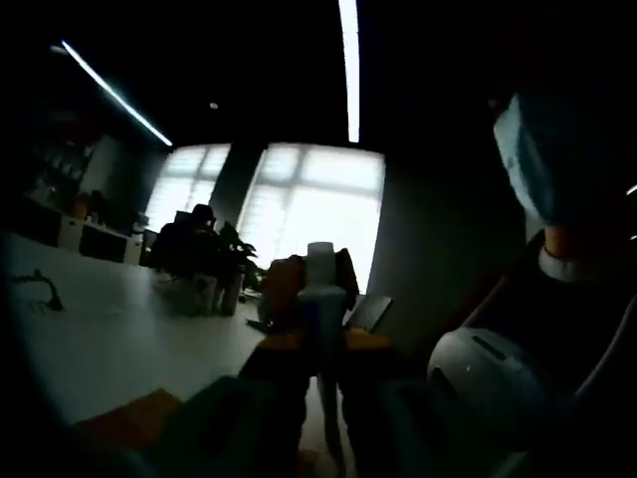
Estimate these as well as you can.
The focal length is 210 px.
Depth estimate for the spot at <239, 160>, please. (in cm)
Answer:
300.5 cm.
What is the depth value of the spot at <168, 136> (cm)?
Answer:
294.5 cm.
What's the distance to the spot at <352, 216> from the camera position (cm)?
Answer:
258.6 cm.
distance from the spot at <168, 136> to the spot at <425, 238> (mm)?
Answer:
4833 mm.
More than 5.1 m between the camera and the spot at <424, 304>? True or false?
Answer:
False.
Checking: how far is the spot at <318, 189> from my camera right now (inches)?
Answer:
107.5 in.
